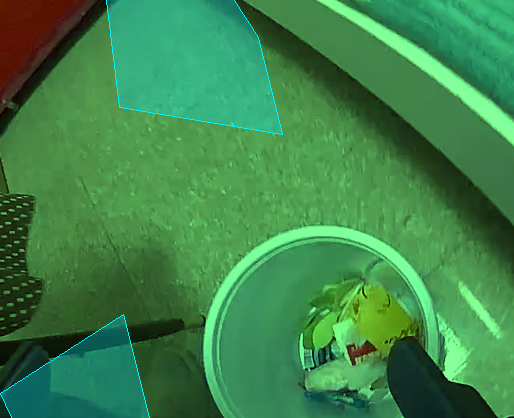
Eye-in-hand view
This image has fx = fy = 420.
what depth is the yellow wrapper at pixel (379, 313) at 55.1 cm.
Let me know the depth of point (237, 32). 93.1 cm.
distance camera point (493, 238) 58.8 cm.
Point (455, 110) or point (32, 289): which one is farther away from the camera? Point (32, 289).
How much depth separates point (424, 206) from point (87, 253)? 26.6 cm.
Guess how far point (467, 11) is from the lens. 25.1 cm.
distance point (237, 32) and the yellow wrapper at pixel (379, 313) 70.9 cm.
